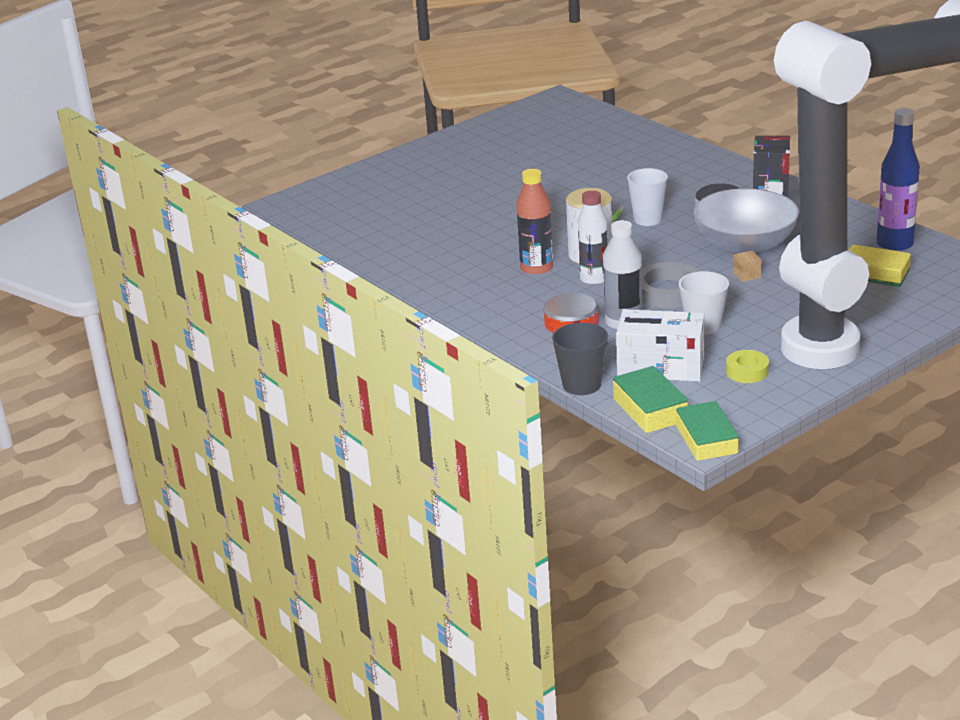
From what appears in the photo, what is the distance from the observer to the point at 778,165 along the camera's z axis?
276.4 cm

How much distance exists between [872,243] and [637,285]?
0.47m

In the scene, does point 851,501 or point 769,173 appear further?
point 851,501

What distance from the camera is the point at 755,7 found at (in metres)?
5.45

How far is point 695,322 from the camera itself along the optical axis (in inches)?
94.36

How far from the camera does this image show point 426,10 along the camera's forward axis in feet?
13.31

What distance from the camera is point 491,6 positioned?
5630 millimetres

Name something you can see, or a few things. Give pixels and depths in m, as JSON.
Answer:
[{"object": "bottle", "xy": [534, 225], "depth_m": 2.663}, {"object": "box", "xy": [661, 343], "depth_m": 2.379}]

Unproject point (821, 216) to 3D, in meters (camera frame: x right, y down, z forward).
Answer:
(0.474, -0.199, 2.296)

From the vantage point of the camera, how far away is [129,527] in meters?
3.22

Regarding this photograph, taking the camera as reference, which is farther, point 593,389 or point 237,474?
point 237,474

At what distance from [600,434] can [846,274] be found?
43.98 inches

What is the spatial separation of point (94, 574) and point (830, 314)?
1.50 metres

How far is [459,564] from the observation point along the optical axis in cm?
219.2

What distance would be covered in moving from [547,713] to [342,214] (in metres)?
1.11

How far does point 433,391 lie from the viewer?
6.793 ft

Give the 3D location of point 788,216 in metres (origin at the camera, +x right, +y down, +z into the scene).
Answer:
(0.512, -0.238, 2.744)

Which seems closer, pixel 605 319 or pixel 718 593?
pixel 605 319
